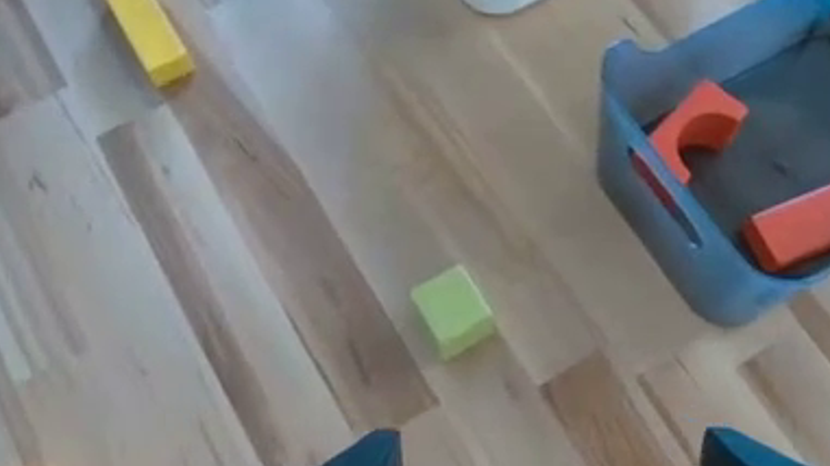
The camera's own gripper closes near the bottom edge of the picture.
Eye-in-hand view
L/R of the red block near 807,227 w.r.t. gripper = right
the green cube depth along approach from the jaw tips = 8.8 inches
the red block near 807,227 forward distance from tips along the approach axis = 10.5 inches
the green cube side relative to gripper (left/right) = left
